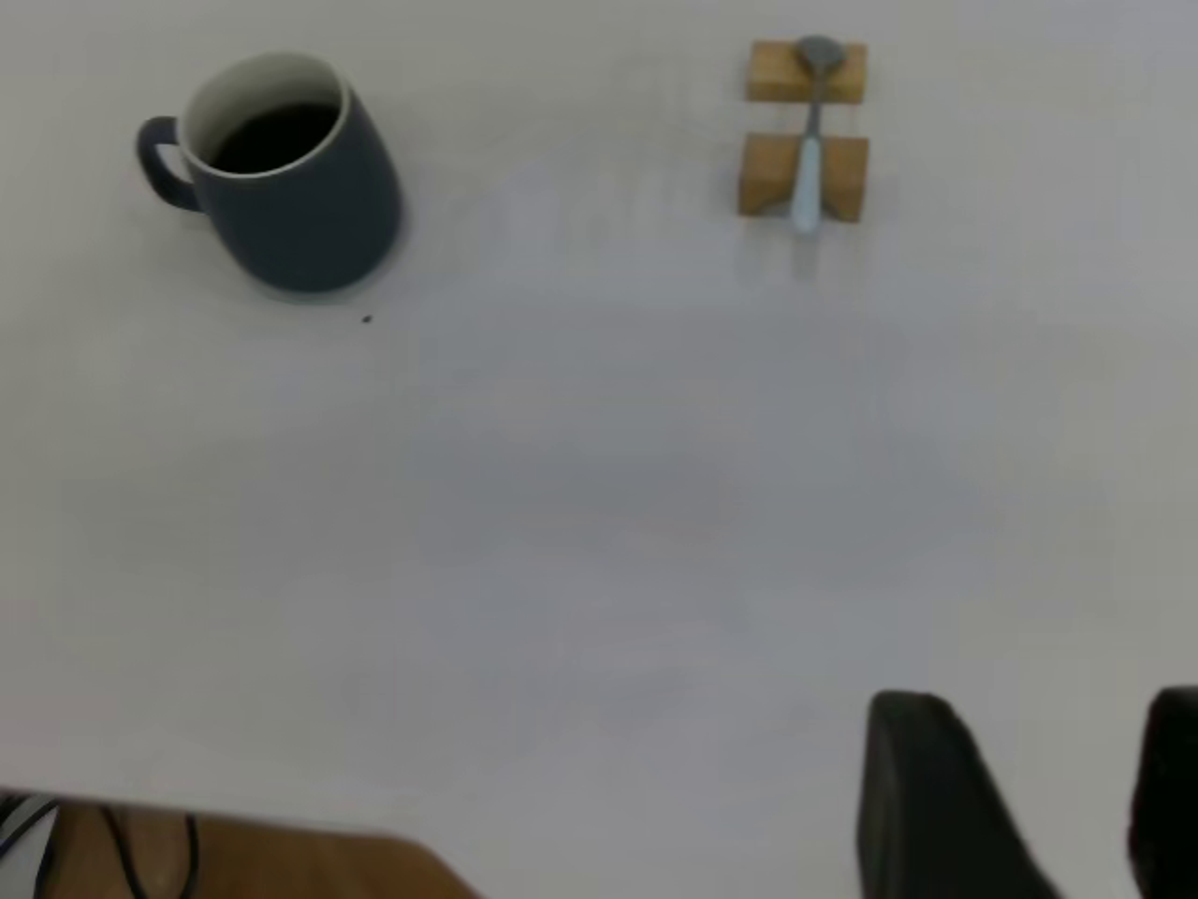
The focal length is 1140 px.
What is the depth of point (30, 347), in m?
0.58
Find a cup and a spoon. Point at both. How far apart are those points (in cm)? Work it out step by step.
Cup: at (309, 197), depth ≈ 52.4 cm
Spoon: at (809, 158), depth ≈ 54.1 cm
Gap across the image ≈ 23.3 cm
Depth gap = 54.1 − 52.4 = 1.7 cm
Distance = √(gap across the image² + depth gap²) = √(23.3² + 1.7²) = 23.4 cm
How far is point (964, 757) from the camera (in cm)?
10.7
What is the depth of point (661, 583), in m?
0.49
